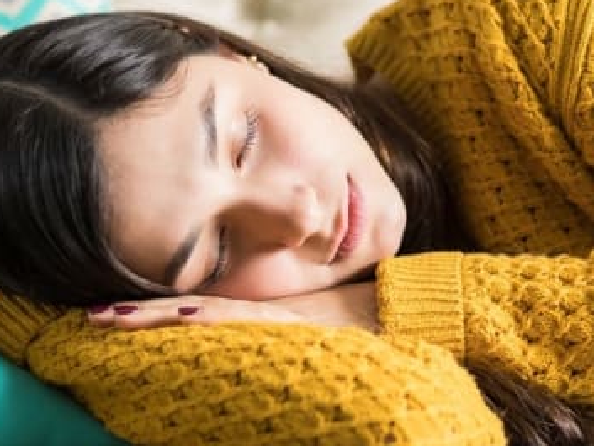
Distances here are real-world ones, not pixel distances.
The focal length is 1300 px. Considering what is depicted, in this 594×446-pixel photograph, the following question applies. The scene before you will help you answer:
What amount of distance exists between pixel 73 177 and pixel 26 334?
0.15m

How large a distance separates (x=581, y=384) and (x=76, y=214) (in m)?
0.40

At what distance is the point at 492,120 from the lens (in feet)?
3.73

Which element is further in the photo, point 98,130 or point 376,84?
point 376,84

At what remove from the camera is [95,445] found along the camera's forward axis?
1.01m

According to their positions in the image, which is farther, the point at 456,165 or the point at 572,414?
the point at 456,165

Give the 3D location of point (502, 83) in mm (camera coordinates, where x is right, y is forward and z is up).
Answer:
(174, 1095, 119)

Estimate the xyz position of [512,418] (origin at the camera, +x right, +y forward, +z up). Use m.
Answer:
(0.16, 0.96, -0.14)

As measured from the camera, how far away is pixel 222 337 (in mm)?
946

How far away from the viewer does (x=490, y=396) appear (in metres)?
0.98

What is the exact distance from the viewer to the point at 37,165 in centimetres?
98

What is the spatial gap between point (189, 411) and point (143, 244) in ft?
0.46

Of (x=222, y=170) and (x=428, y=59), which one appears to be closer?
(x=222, y=170)

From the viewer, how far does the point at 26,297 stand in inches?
41.8

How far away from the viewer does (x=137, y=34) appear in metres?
1.06

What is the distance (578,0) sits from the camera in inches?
42.0

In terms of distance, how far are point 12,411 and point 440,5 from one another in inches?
19.6

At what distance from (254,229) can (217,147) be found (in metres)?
0.07

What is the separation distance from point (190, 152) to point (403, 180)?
224 millimetres

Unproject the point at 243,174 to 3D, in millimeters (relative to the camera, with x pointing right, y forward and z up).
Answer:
(-41, 1007, 38)

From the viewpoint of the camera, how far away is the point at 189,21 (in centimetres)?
115
